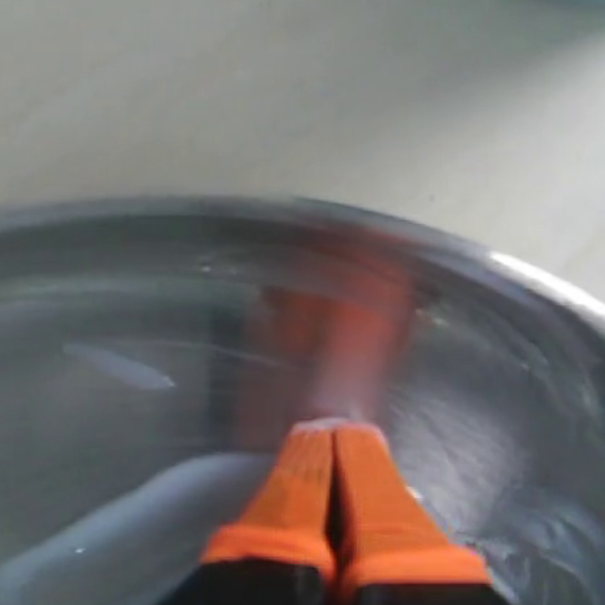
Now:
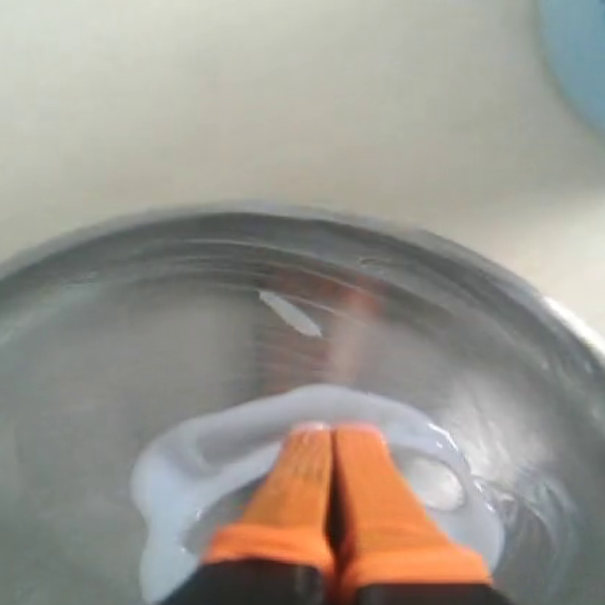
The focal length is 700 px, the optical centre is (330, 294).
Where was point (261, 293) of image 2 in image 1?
[67, 348]
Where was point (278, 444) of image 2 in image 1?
[154, 566]
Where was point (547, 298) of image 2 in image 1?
[498, 249]
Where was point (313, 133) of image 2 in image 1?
[88, 85]
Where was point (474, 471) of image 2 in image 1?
[455, 525]
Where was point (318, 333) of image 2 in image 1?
[171, 383]
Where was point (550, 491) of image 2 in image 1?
[568, 526]
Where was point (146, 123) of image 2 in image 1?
out of view
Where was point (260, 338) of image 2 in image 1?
[83, 417]
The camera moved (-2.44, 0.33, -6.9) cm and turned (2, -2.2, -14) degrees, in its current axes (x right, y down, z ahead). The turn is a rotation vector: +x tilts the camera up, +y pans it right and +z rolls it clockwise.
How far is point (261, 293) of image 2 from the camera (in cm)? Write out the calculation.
Same point in image 1: (67, 348)
Lens distortion: small
With the camera's turn undone = (67, 348) rotated by (-2, 2.2, 14) degrees = (88, 310)
Parallax in x = 88 - 261 = -173 px
Pixels from centre = 88 - 330 = -242 px
Depth = (focal length · move right - pixels from centre · move ahead) / parallax = (700 · (-2.44) - (-242) · (-6.9)) / (-173) = (-1708 - 1669.8) / (-173) = -3377.8 / (-173) = 19.5 cm
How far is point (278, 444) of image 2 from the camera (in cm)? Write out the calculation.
Same point in image 1: (154, 566)
Lens distortion: small
With the camera's turn undone = (154, 566) rotated by (-2, 2.2, 14) degrees = (117, 543)
Parallax in x = 117 - 278 = -161 px
Pixels from centre = 117 - 330 = -213 px
Depth = (focal length · move right - pixels from centre · move ahead) / parallax = (700 · (-2.44) - (-213) · (-6.9)) / (-161) = (-1708 - 1469.7) / (-161) = -3177.7 / (-161) = 19.7 cm
